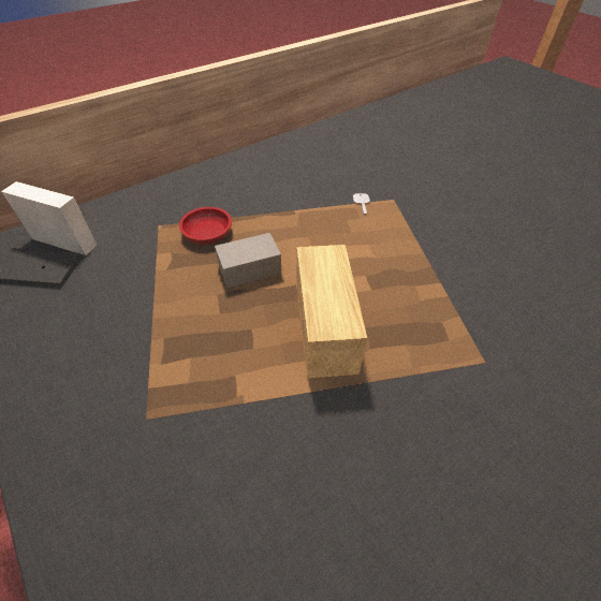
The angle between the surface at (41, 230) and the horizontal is 90°.
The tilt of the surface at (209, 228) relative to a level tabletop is 0°.
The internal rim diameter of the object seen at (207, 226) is 7.0 cm.
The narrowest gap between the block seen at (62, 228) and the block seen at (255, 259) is 19.3 cm.
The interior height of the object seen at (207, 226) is 1.6 cm.
